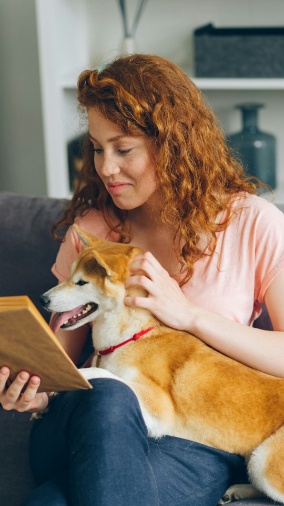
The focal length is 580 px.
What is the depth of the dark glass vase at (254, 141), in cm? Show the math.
Edges: (261, 103), (262, 183)
Real size ≈ 35.4 cm
Apparent size = √((262 - 261)² + (183 - 103)²) = 80 px
Depth = focal length · real size / apparent size = 580 · 35.4 / 80 = 256.6 cm
